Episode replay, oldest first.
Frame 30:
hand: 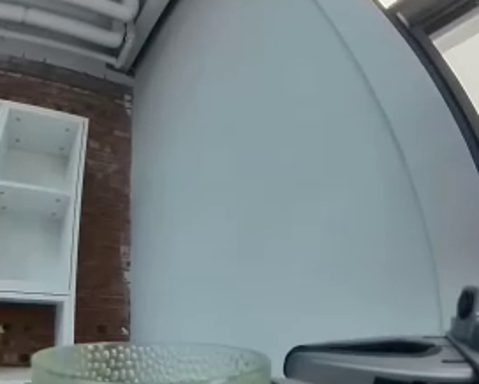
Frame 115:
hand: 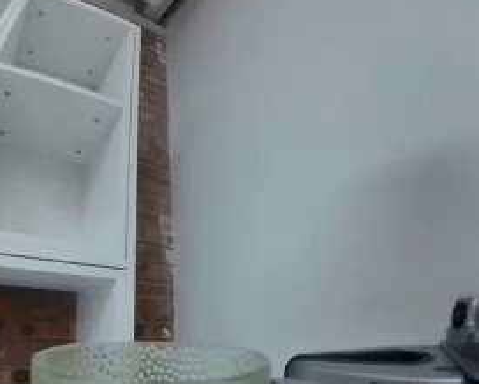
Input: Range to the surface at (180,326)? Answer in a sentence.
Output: The image puts the surface at (180,326) at a depth of 70.7 cm.
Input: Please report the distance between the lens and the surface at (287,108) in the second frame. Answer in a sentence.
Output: From where the picture was taken, the surface at (287,108) in the second frame is about 71.1 cm away.
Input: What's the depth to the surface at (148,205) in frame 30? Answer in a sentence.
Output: In camera coordinates, the surface at (148,205) in frame 30 has a depth of 106.9 cm.
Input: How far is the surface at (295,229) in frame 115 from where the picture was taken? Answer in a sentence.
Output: From where the picture was taken, the surface at (295,229) in frame 115 is about 59.3 cm away.
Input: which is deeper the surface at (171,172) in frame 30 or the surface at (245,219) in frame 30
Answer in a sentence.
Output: Between the surface at (171,172) in frame 30 and the surface at (245,219) in frame 30, the greater distance from the camera belongs to the surface at (171,172) in frame 30.
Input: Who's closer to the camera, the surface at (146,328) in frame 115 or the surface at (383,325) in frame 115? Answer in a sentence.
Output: Comparing the surface at (146,328) in frame 115 with the surface at (383,325) in frame 115, the nearer to the camera is the surface at (383,325) in frame 115.
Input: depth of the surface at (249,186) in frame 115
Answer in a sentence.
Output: Along the camera's viewing axis, the surface at (249,186) in frame 115 is 71.9 cm out.
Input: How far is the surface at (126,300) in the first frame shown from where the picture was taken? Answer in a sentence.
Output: The camera sees the surface at (126,300) in the first frame shown at a depth of 98.9 cm.
